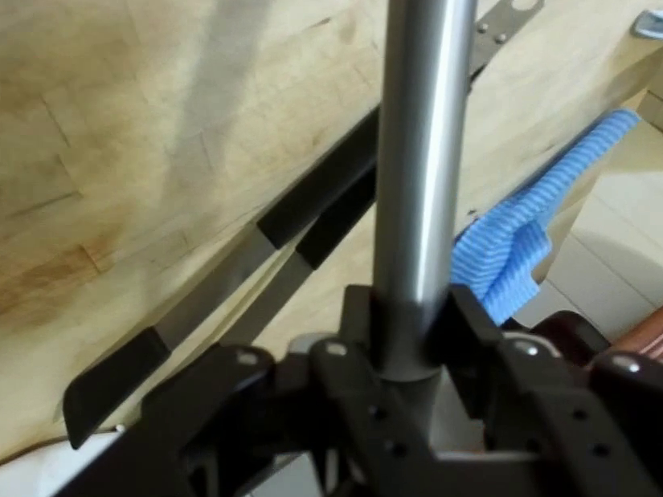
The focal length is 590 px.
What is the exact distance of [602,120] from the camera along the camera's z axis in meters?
0.478

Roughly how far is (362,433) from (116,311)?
0.213 metres

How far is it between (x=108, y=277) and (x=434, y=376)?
0.529ft

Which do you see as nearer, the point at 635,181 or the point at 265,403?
the point at 265,403

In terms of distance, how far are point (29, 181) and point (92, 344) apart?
11.1cm

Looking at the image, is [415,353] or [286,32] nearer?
[415,353]

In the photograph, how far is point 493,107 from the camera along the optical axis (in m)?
0.358

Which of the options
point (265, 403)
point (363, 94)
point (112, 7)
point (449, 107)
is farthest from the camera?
point (363, 94)

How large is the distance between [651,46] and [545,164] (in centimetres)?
10.5

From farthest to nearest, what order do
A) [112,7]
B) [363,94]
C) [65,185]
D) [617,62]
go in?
[617,62] > [363,94] > [65,185] > [112,7]

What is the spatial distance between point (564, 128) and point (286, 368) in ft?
1.287

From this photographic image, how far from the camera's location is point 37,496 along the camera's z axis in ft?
1.022

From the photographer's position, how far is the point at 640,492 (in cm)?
7.9

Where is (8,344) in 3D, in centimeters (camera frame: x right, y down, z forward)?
(-14.0, 4.2, 24.6)

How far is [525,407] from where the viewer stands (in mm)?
101

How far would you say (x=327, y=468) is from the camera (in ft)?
0.369

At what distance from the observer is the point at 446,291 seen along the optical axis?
0.511 ft

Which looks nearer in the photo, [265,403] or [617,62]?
[265,403]

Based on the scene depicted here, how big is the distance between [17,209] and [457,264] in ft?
1.124

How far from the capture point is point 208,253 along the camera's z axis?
287 mm

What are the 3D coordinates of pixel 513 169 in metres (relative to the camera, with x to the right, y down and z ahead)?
(0.133, -0.058, 0.444)

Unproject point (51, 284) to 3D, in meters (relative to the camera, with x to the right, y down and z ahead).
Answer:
(-0.116, 0.015, 0.237)

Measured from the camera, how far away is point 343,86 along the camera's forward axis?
0.264m
